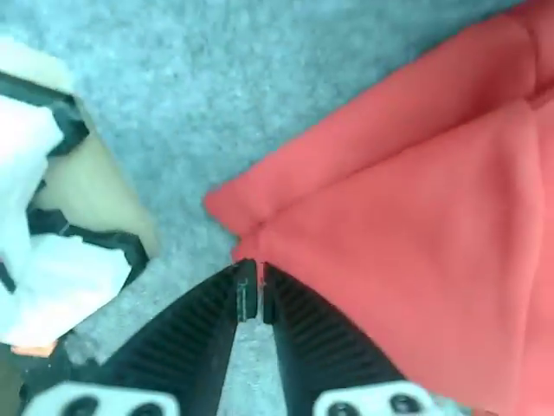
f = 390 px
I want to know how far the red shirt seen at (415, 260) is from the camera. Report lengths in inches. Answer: It's roughly 5.4 in from the lens.
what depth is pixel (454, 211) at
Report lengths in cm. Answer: That's 12.8 cm.
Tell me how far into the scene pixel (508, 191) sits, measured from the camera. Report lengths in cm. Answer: The camera is 12.6 cm from pixel (508, 191).
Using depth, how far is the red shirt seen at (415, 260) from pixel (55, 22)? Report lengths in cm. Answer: ~13.0 cm
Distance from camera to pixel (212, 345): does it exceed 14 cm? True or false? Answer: False.
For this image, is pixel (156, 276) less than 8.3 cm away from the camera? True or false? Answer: False.
